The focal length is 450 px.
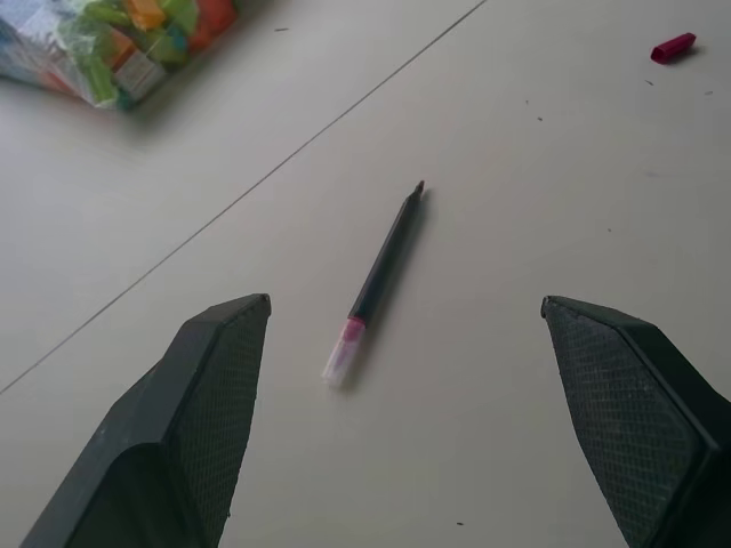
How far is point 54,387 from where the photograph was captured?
223 mm

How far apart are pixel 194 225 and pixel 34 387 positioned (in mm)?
117

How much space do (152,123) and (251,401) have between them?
306 millimetres

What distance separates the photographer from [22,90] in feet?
1.23

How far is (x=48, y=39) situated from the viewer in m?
0.32

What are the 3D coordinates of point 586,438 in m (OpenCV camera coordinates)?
(0.042, 0.031, 0.084)

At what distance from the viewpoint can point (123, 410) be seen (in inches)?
2.42

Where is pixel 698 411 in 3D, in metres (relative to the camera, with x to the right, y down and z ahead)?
(0.046, 0.019, 0.061)

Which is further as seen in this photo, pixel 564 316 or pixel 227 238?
pixel 227 238

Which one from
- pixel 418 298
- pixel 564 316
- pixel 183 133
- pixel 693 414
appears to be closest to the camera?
pixel 693 414

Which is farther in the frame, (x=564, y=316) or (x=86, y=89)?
(x=86, y=89)

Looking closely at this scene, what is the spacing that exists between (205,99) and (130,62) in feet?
0.19

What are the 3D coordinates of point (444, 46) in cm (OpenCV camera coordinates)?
(5.9, -17.3, 33.5)

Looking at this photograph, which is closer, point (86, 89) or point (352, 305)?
point (352, 305)

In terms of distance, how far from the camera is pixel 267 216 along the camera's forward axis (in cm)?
26.3

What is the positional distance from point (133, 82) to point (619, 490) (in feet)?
1.26

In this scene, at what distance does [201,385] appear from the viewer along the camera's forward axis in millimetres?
65

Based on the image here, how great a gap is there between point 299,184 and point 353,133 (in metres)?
0.05

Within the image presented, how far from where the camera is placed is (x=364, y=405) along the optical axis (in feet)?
0.63

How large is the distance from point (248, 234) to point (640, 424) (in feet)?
0.73

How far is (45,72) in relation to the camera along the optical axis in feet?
1.10

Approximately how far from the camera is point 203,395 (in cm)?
6.6

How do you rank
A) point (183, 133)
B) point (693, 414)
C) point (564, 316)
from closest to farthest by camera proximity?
point (693, 414), point (564, 316), point (183, 133)
